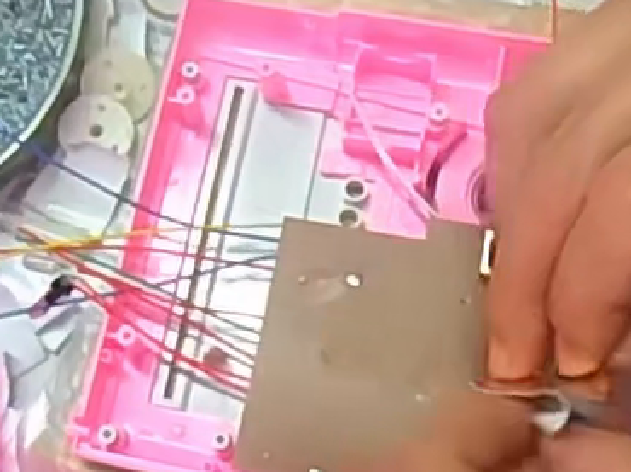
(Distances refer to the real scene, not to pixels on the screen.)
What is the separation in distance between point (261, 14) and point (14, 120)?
0.090 meters

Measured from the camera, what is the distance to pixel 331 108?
304 millimetres

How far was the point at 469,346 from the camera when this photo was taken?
0.902 feet

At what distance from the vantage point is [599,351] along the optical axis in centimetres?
21.9

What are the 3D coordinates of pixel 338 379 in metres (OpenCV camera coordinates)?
(0.006, 0.037, 0.276)

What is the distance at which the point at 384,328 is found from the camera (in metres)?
0.279

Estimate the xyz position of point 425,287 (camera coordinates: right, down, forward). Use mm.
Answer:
(28, 13, 279)

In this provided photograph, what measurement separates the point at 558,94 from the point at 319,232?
81 millimetres

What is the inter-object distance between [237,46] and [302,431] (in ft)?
0.362

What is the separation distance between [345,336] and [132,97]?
0.357ft

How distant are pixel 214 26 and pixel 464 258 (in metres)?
0.096

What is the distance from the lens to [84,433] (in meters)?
0.272

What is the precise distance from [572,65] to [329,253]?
84mm

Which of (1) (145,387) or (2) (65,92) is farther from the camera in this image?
(2) (65,92)

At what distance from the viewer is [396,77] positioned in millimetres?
306

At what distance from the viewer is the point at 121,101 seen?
1.084 feet

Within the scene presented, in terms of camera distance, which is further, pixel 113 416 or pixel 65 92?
pixel 65 92

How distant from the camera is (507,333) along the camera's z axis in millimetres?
232

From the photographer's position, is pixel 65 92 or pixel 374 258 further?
pixel 65 92

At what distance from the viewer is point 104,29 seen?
339 millimetres

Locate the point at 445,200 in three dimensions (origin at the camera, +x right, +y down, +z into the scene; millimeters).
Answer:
(35, -10, 296)
